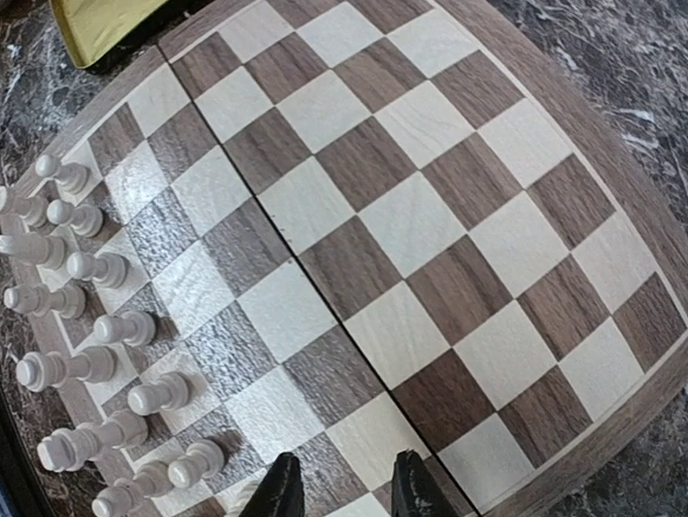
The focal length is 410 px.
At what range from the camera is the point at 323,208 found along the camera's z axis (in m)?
0.156

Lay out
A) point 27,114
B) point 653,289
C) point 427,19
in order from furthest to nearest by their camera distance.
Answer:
point 27,114 → point 427,19 → point 653,289

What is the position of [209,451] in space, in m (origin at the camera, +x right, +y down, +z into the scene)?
(-0.053, 0.076, 0.142)

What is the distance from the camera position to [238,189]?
0.162m

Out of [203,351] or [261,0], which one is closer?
[203,351]

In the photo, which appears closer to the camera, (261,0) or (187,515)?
(187,515)

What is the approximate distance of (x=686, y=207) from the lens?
0.520 ft

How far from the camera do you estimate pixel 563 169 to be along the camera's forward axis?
0.146 meters

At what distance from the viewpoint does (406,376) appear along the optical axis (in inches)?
5.62

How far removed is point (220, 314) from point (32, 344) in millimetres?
153

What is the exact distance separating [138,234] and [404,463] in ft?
0.478

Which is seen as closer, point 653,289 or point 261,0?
point 653,289

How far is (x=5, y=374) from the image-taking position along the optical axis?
0.649ft

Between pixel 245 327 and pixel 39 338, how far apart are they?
0.406ft

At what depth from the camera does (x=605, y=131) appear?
5.72 inches

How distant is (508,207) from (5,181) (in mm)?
319

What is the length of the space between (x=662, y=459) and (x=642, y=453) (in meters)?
0.015

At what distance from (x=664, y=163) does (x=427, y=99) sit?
135 mm

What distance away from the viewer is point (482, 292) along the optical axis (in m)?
0.144

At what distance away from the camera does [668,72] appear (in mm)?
168

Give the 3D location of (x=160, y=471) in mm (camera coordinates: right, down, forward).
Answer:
(-79, 91, 146)

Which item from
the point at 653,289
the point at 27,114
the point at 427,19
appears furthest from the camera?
the point at 27,114

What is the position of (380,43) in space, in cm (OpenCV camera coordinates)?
(1.6, -9.6, 16.4)
